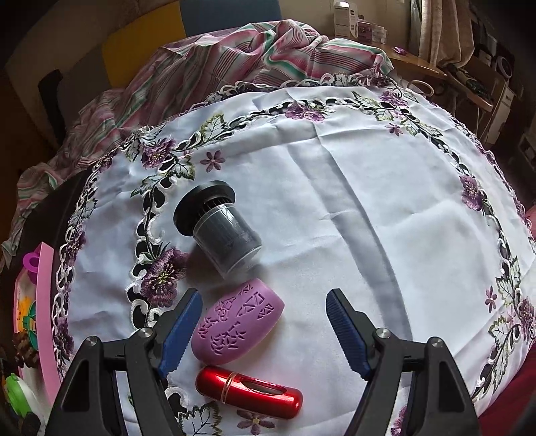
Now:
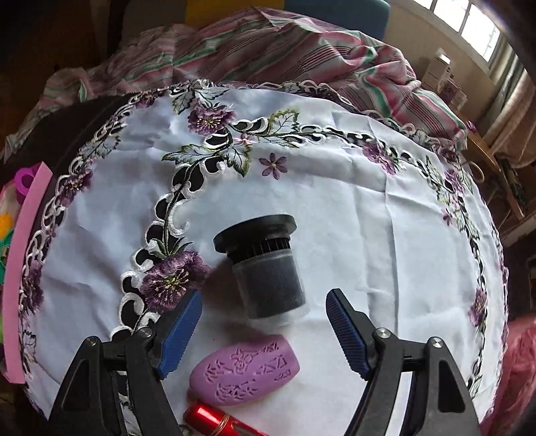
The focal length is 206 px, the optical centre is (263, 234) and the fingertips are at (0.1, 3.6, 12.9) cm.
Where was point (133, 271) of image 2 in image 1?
[133, 283]
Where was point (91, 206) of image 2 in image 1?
[90, 255]
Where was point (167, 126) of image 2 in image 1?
[127, 173]
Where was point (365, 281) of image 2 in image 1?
[325, 210]
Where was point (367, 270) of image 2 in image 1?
[323, 201]
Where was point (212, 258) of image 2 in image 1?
[187, 246]
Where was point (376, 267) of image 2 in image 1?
[330, 195]
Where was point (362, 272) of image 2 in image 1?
[319, 205]
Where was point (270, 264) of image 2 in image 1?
[213, 219]
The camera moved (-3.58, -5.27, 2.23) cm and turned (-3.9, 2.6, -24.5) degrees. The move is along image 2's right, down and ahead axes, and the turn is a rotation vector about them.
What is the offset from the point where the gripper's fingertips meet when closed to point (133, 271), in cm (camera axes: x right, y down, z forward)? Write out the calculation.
In image 1: (133, 283)
Lens distortion: too large to triangulate
Depth: about 14.3 cm
Right of the camera: about -10.7 cm
Down from the camera: about 3.1 cm
From the fingertips = (right, down, depth) - fingertips = (-10.7, 3.1, 14.3) - (0.1, 3.6, 12.9) = (-10.8, -0.5, 1.4) cm
Between the fingers? no
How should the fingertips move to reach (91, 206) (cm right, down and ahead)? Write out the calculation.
In image 1: (90, 255)
Lens distortion: too large to triangulate
Depth: about 16.0 cm
Right of the camera: about -18.2 cm
Down from the camera: about -3.0 cm
From the fingertips = (right, down, depth) - fingertips = (-18.2, -3.0, 16.0) - (0.1, 3.6, 12.9) = (-18.3, -6.6, 3.1) cm
Between the fingers? no
